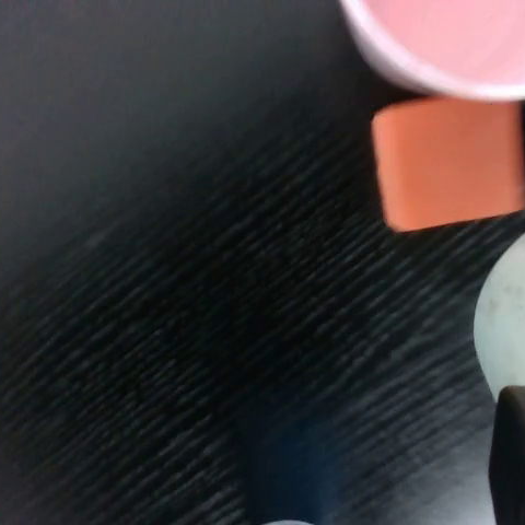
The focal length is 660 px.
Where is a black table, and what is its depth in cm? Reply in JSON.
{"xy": [148, 275], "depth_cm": 26.4}
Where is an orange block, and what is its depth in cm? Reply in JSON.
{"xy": [452, 163], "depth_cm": 21.5}
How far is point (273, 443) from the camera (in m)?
0.270
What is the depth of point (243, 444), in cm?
27.0
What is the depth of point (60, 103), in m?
0.256
